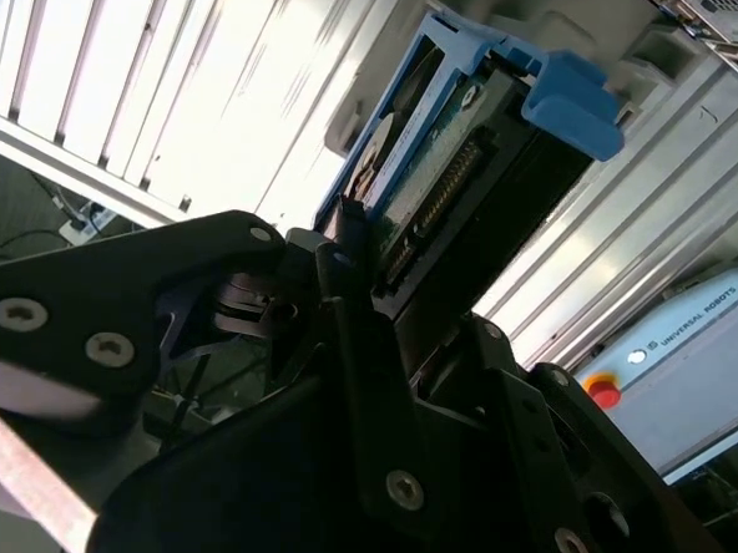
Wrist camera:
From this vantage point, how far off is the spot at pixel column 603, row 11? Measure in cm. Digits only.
36.9

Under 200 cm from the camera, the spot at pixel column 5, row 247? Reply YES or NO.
YES

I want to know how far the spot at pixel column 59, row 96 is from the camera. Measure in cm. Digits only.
41.3

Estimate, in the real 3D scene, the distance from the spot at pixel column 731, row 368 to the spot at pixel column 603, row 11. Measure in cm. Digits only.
38.3

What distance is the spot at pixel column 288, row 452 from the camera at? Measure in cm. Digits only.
7.1

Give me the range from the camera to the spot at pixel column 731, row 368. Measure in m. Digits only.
0.515

